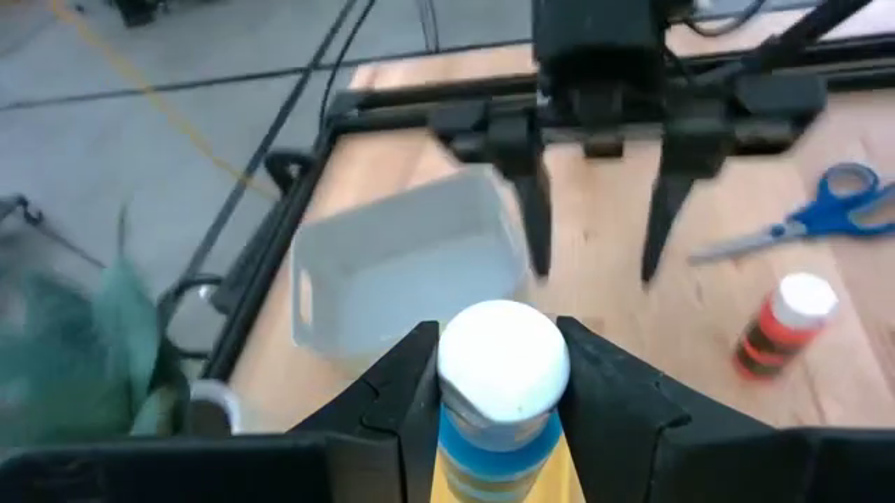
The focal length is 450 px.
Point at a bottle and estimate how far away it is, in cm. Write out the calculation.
Location: (501, 344)
Endpoints: (442, 401), (558, 401)
Size in the image = 558 - 442 = 116 px
Real size ≈ 2.2 cm
Distance = focal length × real size / size in the image = 450 × 2.2 / 116 = 8.5 cm
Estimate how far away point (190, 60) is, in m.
3.181
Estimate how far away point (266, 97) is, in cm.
266.2
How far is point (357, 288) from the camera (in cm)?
46.5
